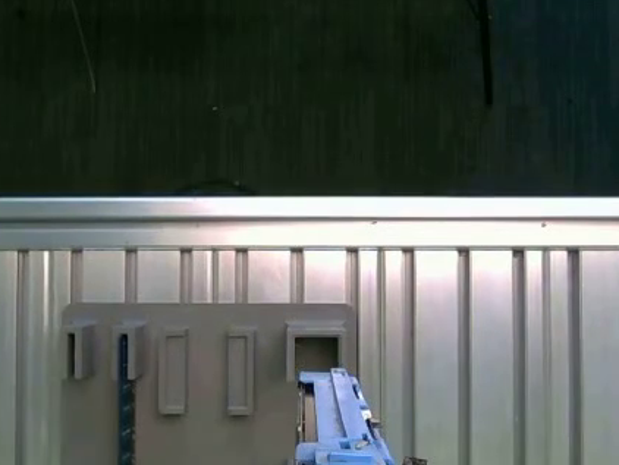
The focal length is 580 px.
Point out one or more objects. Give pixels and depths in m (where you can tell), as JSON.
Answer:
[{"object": "disk", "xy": [343, 414]}, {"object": "grey slotted holder", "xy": [204, 436], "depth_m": 0.395}, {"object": "ribbed worktop", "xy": [602, 377], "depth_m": 0.409}]

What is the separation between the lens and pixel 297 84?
4.120ft

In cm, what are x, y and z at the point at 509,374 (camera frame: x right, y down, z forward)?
(14.2, 10.1, 40.9)

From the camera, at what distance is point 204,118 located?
4.107 ft

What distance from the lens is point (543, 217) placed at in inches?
16.38

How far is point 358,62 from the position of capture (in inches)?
49.56

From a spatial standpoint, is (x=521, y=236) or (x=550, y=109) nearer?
(x=521, y=236)

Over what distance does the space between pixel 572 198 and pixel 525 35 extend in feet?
3.214

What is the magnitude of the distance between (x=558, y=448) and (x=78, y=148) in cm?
112.9

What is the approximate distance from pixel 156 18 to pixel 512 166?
2.731 ft

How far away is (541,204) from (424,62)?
915mm

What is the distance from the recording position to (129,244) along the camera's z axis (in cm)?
41.4

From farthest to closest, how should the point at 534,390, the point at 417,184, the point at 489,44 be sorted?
the point at 417,184 > the point at 489,44 > the point at 534,390

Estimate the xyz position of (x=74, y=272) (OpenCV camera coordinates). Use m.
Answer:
(-0.169, 0.029, 0.414)

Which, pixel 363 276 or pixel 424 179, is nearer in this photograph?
pixel 363 276

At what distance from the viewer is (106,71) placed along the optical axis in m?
1.261

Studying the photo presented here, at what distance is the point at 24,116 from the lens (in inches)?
49.37

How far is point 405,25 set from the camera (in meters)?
1.264
